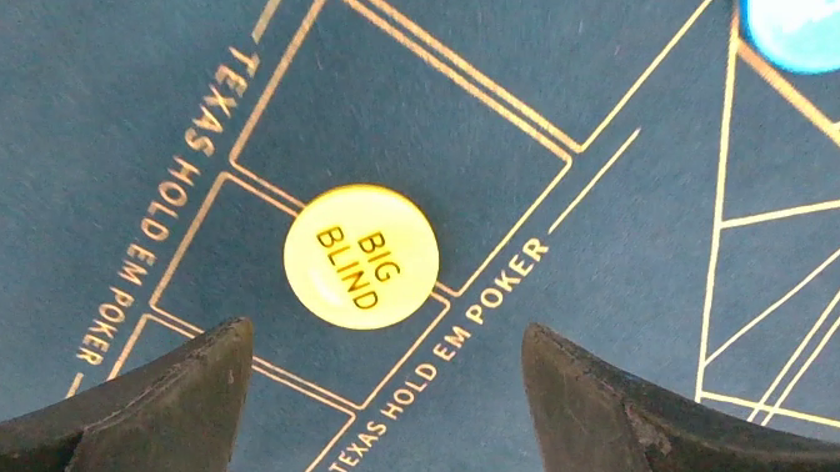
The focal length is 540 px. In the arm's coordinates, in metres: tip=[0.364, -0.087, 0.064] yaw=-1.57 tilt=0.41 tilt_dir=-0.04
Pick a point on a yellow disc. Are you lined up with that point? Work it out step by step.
Yellow disc: pixel (360, 242)
Going straight down, the gripper lands at: (383, 274)
Offset right in the image ≈ -0.008 m
Offset up in the image ≈ 0.011 m
Image right, in the arm's axes = (cos(yaw), sin(yaw)) = (cos(-1.57), sin(-1.57)) = (0.001, -1.000)
Image up, in the arm's axes = (-sin(yaw), cos(yaw)) = (1.000, 0.001)
Move = offset right × image right + offset up × image up = -0.008 × (0.001, -1.000) + 0.011 × (1.000, 0.001) = (0.011, 0.008) m
Goal = tip + move = (0.364, -0.087) + (0.011, 0.008) = (0.375, -0.079) m
Length of the move = √(0.011² + 0.008²) = 0.014 m
Lined up (within 0.02 m)? 0.014 < 0.02, so yes
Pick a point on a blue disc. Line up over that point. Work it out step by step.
Blue disc: pixel (824, 9)
Going straight down, the gripper lands at: (383, 274)
Offset right in the image ≈ 0.118 m
Offset up in the image ≈ 0.081 m
Image right, in the arm's axes = (cos(yaw), sin(yaw)) = (cos(-1.57), sin(-1.57)) = (0.001, -1.000)
Image up, in the arm's axes = (-sin(yaw), cos(yaw)) = (1.000, 0.001)
Move = offset right × image right + offset up × image up = 0.118 × (0.001, -1.000) + 0.081 × (1.000, 0.001) = (0.081, -0.118) m
Goal = tip + move = (0.364, -0.087) + (0.081, -0.118) = (0.445, -0.205) m
Length of the move = √(0.081² + (-0.118)²) = 0.143 m
Already lined up (within 0.02 m)? 0.143 ≥ 0.02, so no
